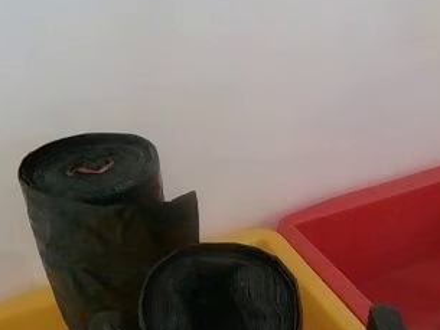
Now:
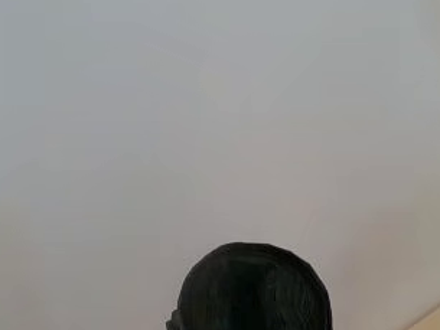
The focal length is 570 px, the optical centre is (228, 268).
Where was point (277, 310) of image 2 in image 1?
moved
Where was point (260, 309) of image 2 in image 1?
moved
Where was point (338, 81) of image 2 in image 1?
out of view
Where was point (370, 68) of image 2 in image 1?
out of view
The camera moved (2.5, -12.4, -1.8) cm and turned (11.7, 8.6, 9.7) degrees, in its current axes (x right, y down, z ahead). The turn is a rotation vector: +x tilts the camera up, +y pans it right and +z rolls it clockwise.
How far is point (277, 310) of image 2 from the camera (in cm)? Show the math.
Match in image 1: it moved, so can't triangulate
Depth ≈ 14.9 cm
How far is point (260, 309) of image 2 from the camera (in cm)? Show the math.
Match in image 1: it moved, so can't triangulate
Depth ≈ 14.9 cm
